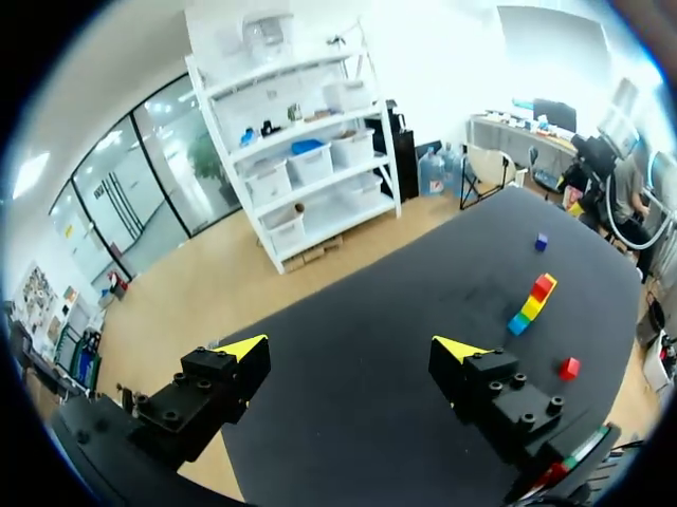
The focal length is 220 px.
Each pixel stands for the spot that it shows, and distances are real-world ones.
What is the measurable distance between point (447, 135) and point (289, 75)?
1.95m

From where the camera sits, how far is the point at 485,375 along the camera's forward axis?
60 mm

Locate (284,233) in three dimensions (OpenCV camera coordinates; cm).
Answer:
(-46.2, -17.4, 154.7)

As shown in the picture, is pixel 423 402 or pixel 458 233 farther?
pixel 458 233

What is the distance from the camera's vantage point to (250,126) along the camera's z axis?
1.38 metres

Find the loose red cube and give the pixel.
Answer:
(569, 369)

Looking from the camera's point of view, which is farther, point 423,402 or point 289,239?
point 289,239

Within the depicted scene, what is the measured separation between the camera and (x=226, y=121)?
126.3 centimetres

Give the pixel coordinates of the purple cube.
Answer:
[541,242]

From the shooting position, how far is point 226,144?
1366mm

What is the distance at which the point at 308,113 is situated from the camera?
150.5 centimetres

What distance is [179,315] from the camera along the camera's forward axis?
153.9 cm

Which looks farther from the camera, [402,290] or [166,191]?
[166,191]

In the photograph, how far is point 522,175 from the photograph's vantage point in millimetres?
1324

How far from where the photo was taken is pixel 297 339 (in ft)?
1.40

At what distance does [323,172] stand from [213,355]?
1.49 m

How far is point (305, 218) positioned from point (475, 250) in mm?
1576

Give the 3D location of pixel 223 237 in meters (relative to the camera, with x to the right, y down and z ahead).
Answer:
(-1.482, -0.251, 2.347)

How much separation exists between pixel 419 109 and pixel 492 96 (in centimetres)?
148.5
